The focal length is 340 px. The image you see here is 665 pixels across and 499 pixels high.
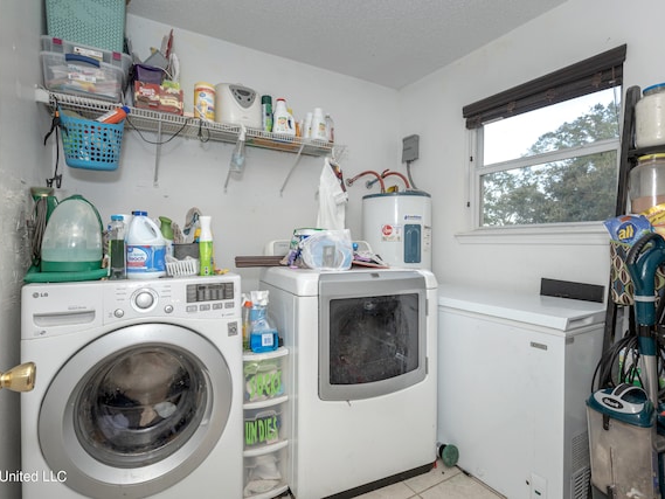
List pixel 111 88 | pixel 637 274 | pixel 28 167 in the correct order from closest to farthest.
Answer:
pixel 637 274 < pixel 28 167 < pixel 111 88

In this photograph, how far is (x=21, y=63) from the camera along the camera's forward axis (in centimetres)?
126

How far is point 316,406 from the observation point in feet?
4.70

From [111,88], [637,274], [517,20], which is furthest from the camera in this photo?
[517,20]

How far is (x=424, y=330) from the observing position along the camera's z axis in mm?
1643

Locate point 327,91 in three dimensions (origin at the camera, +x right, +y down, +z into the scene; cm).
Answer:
(-3, -119, 257)

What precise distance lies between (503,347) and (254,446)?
46.7 inches

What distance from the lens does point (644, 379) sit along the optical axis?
1141 millimetres

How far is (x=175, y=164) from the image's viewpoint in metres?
2.09

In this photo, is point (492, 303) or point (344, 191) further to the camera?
point (344, 191)

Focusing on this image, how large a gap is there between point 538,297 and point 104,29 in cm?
253

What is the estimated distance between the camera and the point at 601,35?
5.51 feet

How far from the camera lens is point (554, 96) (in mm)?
1848

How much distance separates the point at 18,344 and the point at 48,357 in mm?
281

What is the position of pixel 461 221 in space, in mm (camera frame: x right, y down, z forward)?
(909, -198, 2383)

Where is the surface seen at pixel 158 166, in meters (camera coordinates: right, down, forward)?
(-1.03, -0.49, 2.03)

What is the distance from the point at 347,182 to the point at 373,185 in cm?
24

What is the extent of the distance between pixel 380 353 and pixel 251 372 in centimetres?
59

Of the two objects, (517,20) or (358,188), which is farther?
(358,188)

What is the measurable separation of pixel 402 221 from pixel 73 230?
5.58 feet

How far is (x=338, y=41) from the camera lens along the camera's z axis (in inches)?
86.5

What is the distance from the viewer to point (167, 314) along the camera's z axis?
49.5 inches
